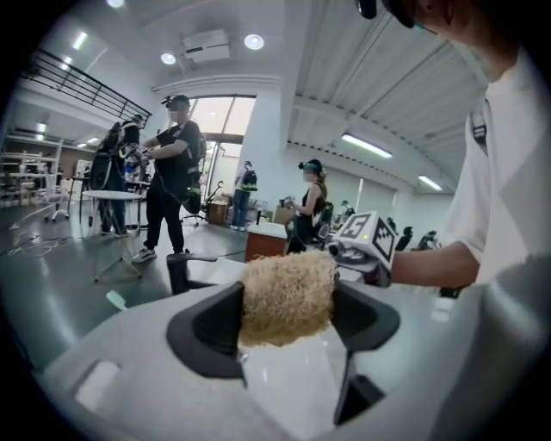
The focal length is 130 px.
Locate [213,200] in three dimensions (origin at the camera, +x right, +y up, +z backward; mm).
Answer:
(-1878, 489, -3266)

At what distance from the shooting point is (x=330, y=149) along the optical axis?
11.516 feet

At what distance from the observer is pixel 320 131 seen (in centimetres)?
271.3

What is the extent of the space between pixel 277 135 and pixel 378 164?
3318 millimetres

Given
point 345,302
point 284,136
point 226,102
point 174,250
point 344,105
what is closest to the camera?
point 345,302

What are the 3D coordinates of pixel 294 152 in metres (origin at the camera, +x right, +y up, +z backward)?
(0.384, 1.989, -3.692)

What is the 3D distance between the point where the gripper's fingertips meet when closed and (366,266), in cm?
11.8

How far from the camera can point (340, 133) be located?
2559 mm

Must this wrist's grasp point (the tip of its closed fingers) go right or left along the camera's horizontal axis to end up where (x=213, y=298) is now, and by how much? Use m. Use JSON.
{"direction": "left", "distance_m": 0.055}

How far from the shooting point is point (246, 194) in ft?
9.32

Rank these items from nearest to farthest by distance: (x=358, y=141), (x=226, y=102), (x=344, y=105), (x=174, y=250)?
(x=174, y=250), (x=344, y=105), (x=358, y=141), (x=226, y=102)

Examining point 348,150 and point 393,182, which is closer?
point 348,150

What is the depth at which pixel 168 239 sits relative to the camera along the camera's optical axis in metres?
1.52

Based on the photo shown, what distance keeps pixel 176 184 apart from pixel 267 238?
100.7 centimetres

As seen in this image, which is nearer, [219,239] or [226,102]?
[219,239]

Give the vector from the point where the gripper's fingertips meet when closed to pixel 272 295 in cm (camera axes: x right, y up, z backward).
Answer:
(-1.5, -0.5, 1.9)

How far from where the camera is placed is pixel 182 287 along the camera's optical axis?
8.14 inches

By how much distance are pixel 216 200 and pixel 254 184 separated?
4.907ft

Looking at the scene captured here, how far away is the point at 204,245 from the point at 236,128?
4.01 metres

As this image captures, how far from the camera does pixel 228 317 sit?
7.8cm

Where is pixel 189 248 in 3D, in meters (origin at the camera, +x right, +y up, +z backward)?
(-1.289, -0.424, -1.565)

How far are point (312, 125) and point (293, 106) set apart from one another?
3.143ft

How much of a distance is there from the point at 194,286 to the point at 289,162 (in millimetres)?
3984

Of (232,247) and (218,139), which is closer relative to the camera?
(232,247)

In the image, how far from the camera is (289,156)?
145.92 inches

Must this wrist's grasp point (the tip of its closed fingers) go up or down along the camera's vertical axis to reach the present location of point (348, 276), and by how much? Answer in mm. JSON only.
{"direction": "down", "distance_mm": 31}

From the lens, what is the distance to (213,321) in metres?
0.07
